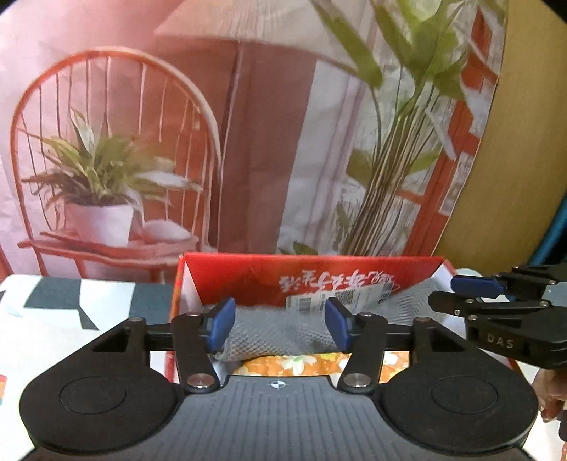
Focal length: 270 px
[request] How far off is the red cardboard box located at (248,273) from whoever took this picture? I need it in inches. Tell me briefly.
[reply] Along the camera's viewing axis, the red cardboard box located at (248,273) is 9 in out.
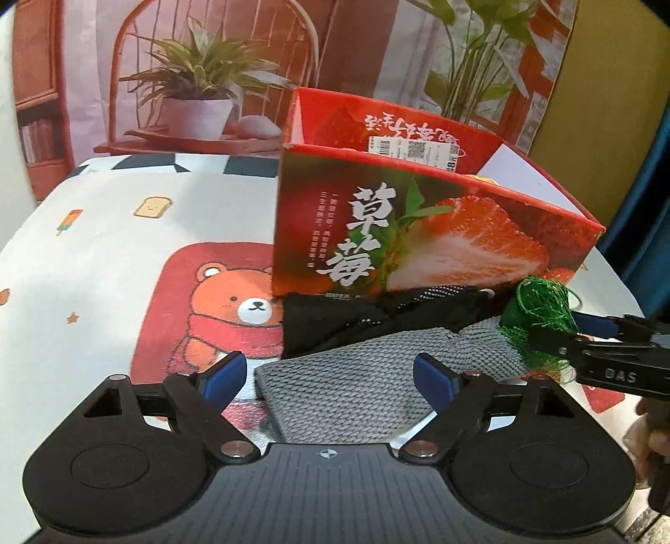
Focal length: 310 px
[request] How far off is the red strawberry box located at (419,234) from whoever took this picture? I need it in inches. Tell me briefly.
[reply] Along the camera's viewing axis, the red strawberry box located at (419,234) is 8 in out.
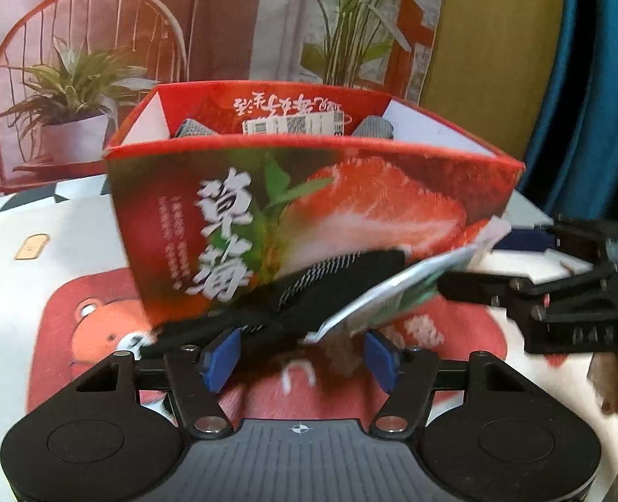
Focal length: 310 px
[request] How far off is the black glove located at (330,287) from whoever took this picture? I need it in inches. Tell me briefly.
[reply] Along the camera's viewing axis, the black glove located at (330,287) is 7 in out.
